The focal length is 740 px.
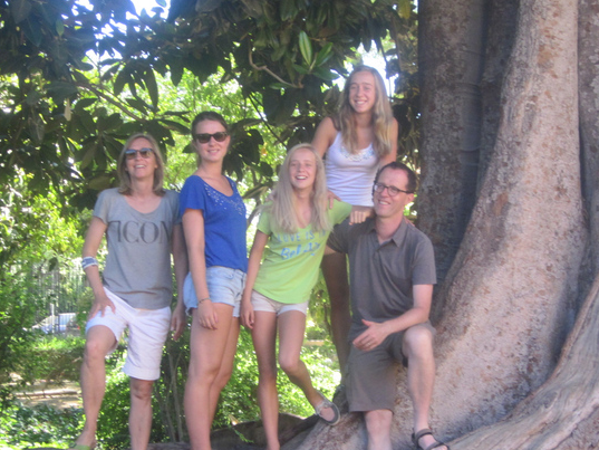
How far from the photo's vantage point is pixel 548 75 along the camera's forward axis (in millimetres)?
4171

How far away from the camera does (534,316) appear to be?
3.83m

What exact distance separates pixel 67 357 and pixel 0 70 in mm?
6354

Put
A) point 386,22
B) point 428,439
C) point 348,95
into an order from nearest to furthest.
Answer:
point 428,439 → point 348,95 → point 386,22

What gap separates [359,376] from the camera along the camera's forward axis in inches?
143

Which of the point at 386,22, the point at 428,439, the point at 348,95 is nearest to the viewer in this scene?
the point at 428,439

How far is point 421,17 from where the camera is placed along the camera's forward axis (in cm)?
508

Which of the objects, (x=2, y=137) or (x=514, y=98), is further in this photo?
(x=2, y=137)

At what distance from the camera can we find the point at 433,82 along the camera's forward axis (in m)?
4.83

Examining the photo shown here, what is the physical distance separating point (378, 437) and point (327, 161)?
5.13 ft

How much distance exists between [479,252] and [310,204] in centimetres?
93

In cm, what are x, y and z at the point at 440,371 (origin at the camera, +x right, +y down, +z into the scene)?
(71, 74, 373)

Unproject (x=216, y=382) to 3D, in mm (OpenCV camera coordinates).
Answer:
(-433, 825, 3871)

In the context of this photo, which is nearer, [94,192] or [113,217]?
[113,217]

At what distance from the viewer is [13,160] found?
6.06 metres

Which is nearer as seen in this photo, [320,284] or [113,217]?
[113,217]

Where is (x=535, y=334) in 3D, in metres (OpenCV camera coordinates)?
(1.22, 0.56, 3.81)

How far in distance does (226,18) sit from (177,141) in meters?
9.13

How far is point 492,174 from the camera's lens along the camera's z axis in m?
4.09

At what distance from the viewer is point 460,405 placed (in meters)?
3.70

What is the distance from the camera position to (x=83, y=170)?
18.8 ft

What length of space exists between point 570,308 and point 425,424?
3.68 feet

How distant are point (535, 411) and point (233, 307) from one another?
152 centimetres
